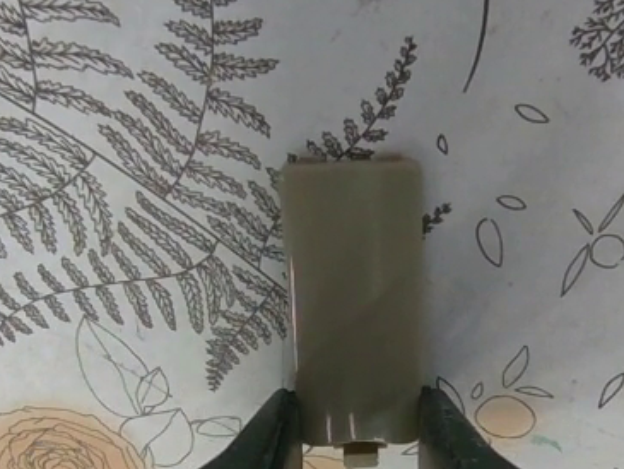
the spot at pixel (x=532, y=445) distance from lens	5.9 in
measured depth of the spot at pixel (x=156, y=237)	5.3 in
depth to the spot at pixel (x=207, y=29)	4.6 in
the spot at pixel (x=351, y=202) distance to camera	4.9 in
the spot at pixel (x=120, y=89) z-depth	4.8 in
